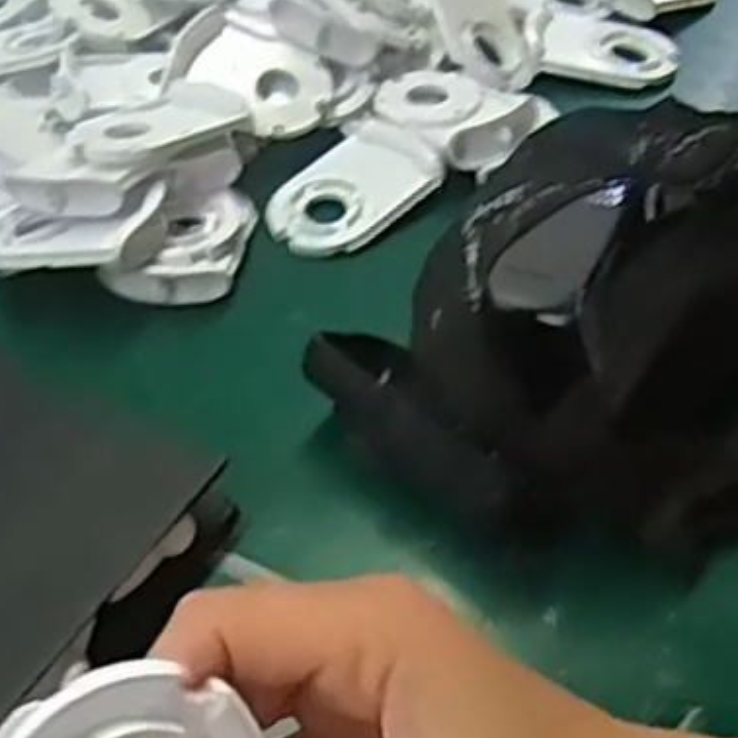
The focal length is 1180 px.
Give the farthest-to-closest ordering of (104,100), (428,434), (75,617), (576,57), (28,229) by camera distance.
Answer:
(576,57), (104,100), (28,229), (428,434), (75,617)

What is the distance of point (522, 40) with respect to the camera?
2.128ft

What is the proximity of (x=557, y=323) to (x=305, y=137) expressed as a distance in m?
0.223

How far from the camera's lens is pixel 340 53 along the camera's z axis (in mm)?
605

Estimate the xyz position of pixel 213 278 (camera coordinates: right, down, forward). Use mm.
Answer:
(-68, -40, 518)

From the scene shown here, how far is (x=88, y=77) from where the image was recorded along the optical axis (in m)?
0.606

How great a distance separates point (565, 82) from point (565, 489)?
1.006 ft

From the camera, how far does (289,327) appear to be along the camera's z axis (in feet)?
1.653

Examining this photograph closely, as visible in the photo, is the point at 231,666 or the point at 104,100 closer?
the point at 231,666

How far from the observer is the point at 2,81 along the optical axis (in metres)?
0.603

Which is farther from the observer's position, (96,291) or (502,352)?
(96,291)

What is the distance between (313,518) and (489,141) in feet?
0.736

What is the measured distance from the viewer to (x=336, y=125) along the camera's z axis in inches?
23.84

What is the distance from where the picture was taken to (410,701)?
0.239 meters

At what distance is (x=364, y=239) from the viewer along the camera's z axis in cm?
54.9

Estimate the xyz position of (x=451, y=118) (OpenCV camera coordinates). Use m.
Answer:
(0.041, -0.125, 0.585)

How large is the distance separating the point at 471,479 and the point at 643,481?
6.1 cm

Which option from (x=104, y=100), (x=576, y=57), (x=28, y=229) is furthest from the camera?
(x=576, y=57)

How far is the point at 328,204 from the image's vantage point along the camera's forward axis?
0.564 meters

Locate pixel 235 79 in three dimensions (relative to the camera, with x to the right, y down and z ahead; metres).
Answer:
(-0.069, -0.150, 0.609)

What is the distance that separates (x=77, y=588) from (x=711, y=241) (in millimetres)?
268

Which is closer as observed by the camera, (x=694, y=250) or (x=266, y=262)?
(x=694, y=250)

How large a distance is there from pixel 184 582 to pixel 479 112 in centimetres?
28.8
